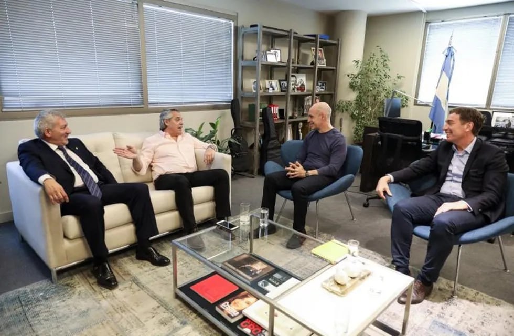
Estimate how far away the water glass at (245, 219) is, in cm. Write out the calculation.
Opposite edges: (245, 202), (243, 241)
Real span ≈ 27.2 cm
Span in pixels = √((245 - 243)² + (241 - 202)²) = 39 px
Focal length ≈ 320 px
Distance from the camera = focal length × real span / span in pixels = 320 × 27.2 / 39 = 223.2 cm
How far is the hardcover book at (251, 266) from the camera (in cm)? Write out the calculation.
Opposite edges: (222, 264), (274, 269)
Real span ≈ 28.9 cm
Span in pixels = √((274 - 222)² + (269 - 264)²) = 52 px
Distance from the camera = focal length × real span / span in pixels = 320 × 28.9 / 52 = 177.8 cm
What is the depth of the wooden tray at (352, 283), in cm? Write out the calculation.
Opposite edges: (321, 284), (370, 274)
Real span ≈ 22.3 cm
Span in pixels = √((370 - 321)² + (284 - 274)²) = 50 px
Distance from the camera = focal length × real span / span in pixels = 320 × 22.3 / 50 = 142.7 cm
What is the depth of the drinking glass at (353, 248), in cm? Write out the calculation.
Opposite edges: (353, 239), (353, 256)
Real span ≈ 8.7 cm
Span in pixels = 256 - 239 = 17 px
Distance from the camera = focal length × real span / span in pixels = 320 × 8.7 / 17 = 163.8 cm
